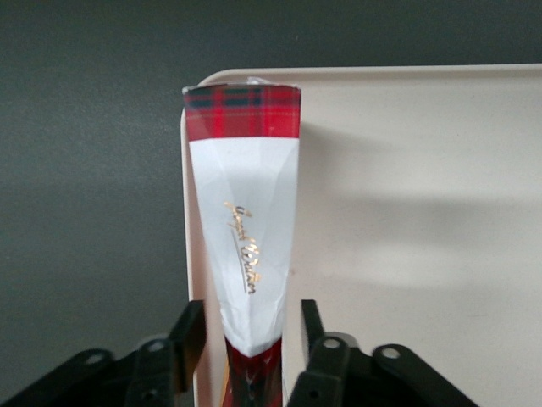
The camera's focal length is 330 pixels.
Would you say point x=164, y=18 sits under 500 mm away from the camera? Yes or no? yes
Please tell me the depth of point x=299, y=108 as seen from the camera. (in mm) 111 mm
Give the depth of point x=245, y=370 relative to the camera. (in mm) 115 mm
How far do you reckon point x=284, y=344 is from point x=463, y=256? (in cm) 13.5 cm
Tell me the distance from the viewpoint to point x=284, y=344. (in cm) 22.9 cm
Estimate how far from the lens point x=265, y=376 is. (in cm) 11.6 cm
